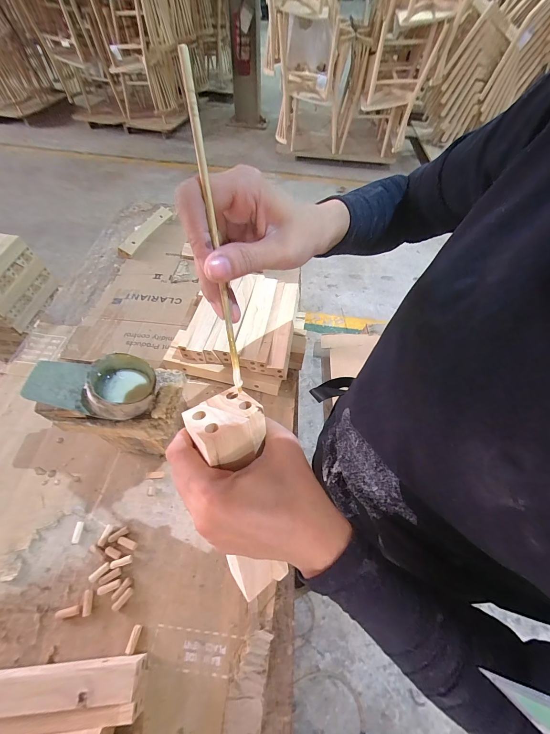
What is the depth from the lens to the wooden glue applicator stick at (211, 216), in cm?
18.0
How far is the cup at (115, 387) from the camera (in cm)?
39.4
